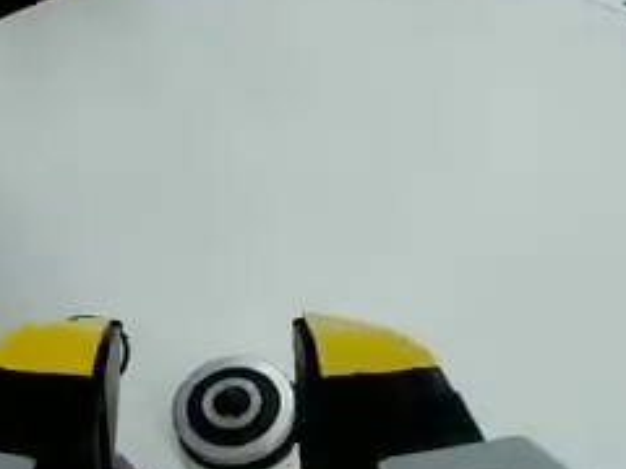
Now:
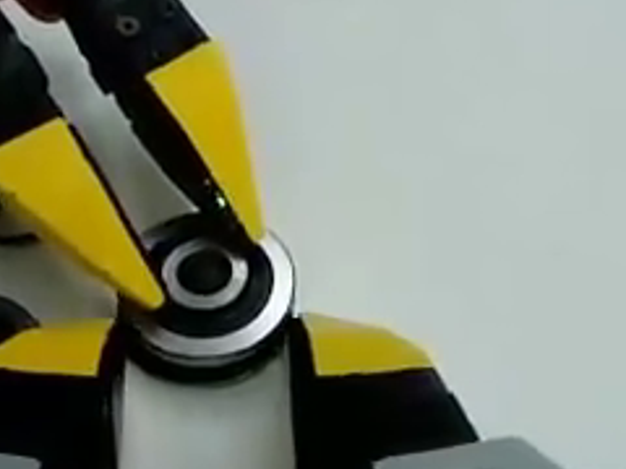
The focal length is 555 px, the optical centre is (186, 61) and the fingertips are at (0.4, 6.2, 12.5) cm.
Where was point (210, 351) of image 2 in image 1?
[236, 453]
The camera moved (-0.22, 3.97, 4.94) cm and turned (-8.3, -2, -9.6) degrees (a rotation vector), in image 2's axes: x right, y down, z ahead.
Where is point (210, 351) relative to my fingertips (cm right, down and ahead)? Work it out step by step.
Match in image 1: (236, 453)
Lens distortion: too large to triangulate
Depth ~ 10.7 cm
Right of the camera ~ 0.5 cm
Down from the camera ~ 6.2 cm
From the fingertips = (right, down, depth) - fingertips = (0.5, 6.2, 10.7) - (0.4, 6.2, 12.5) = (0.1, 0.0, -1.8) cm
If I closed now, would that point be between the fingertips? yes
